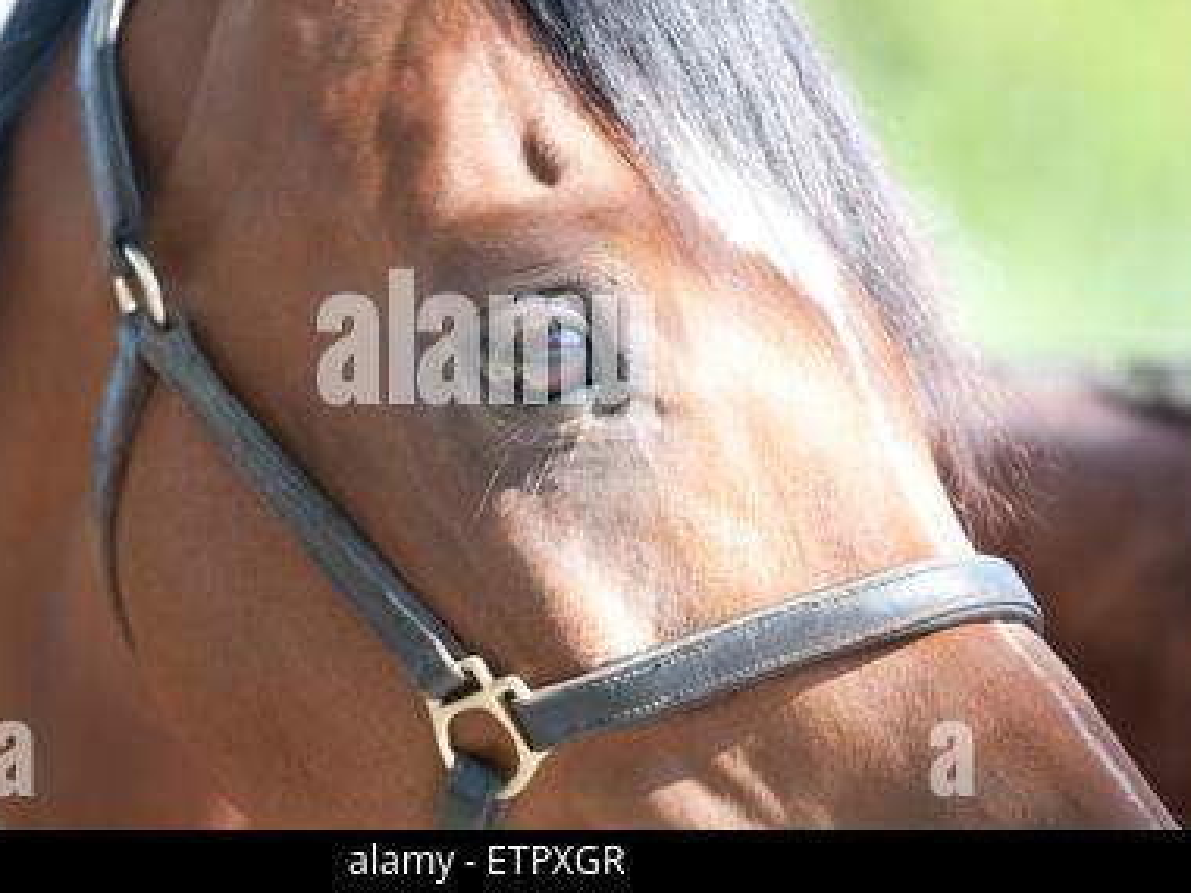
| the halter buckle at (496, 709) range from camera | 94 cm |
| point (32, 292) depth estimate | 116 cm |
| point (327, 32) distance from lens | 100 cm |
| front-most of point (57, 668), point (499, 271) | point (499, 271) |
